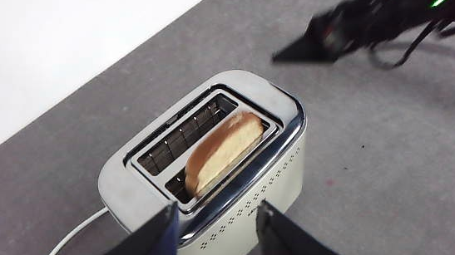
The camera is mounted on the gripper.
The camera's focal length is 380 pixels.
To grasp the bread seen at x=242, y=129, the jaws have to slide right.
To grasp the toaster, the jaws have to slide left.
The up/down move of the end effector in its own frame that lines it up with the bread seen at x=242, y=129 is 3 in down.
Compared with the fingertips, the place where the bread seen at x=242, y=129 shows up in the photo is higher.
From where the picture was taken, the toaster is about 17 in away.
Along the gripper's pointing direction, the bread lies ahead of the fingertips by 11 in.
